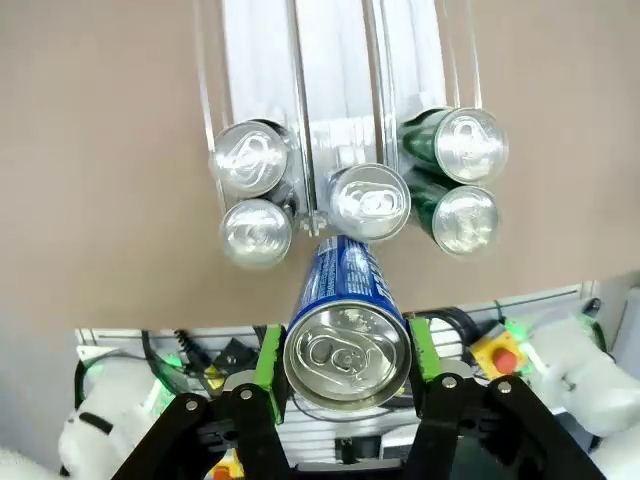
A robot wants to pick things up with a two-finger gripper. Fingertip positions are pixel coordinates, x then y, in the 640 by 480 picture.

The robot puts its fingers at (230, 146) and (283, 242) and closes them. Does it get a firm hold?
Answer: No

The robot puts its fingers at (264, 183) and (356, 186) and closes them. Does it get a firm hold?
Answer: No

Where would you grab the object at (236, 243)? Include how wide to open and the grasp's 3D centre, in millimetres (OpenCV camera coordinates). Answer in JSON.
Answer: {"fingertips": [[219, 193], [303, 187]], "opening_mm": 66, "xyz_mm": [-45, -42, 275]}

